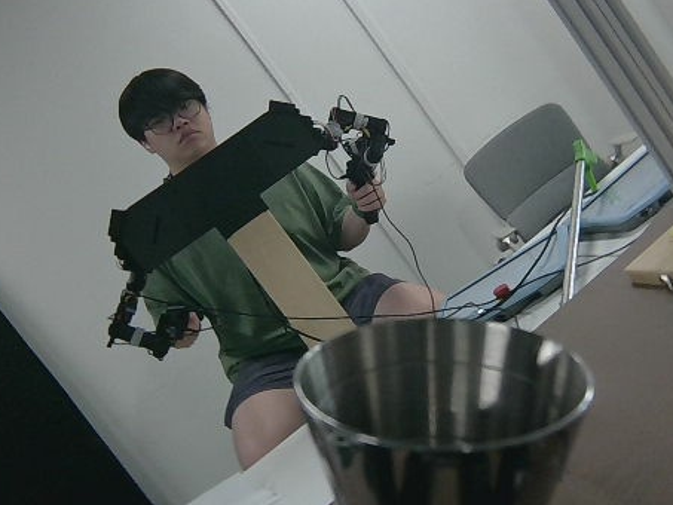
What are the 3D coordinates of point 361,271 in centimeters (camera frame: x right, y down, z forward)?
(6.6, 4.8, 179.4)

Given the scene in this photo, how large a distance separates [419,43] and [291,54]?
0.522m

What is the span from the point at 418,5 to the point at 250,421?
1936mm

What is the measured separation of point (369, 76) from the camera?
2.727m

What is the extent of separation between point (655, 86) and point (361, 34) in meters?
2.093

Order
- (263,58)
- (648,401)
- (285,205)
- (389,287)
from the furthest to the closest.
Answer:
1. (263,58)
2. (285,205)
3. (389,287)
4. (648,401)

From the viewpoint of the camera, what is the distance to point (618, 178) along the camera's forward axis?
1.334m

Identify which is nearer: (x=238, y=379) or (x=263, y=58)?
(x=238, y=379)

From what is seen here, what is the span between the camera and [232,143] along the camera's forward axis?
1.297 metres

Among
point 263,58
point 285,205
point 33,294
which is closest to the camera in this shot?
point 285,205

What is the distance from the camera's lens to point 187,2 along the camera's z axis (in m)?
2.595

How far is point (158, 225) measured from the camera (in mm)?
1279

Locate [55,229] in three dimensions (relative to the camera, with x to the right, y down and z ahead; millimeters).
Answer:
(-982, -82, 2492)

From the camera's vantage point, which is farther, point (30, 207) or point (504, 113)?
point (504, 113)

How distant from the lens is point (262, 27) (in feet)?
8.717

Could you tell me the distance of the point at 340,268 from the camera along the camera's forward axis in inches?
71.04

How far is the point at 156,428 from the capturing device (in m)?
2.519

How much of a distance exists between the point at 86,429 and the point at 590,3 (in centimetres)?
216.0

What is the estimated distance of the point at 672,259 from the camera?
63.9cm

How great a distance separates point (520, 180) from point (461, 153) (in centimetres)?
37.8

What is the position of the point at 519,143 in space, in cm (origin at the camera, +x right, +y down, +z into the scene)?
(66.2, -39.6, 245.9)

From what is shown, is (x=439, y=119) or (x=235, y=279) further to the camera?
(x=439, y=119)

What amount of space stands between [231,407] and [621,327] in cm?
111.1
